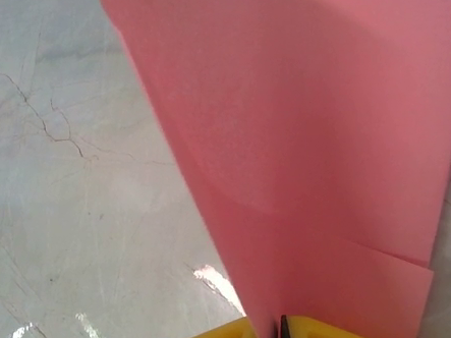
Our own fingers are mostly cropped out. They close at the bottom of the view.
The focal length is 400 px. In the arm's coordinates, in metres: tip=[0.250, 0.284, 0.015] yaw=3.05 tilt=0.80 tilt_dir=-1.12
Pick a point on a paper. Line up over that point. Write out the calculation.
Paper: at (325, 123)
Spot straight below the gripper: (275, 336)
Error right in the picture: about 0.015 m
Error up in the picture: about 0.049 m
Picture right, in the arm's axes = (cos(yaw), sin(yaw)) = (cos(3.05), sin(3.05)) = (-0.996, 0.091)
Picture up, in the arm's axes = (-sin(yaw), cos(yaw)) = (-0.091, -0.996)
Move = error right * picture right + error up * picture up = 0.015 * (-0.996, 0.091) + 0.049 * (-0.091, -0.996) = (-0.019, -0.047) m
New position = tip + move = (0.250, 0.284) + (-0.019, -0.047) = (0.231, 0.237) m
Distance to move = sqrt((-0.019)^2 + (-0.047)^2) = 0.051 m
Lined up already (within 0.02 m)? 0.051 >= 0.02, so no
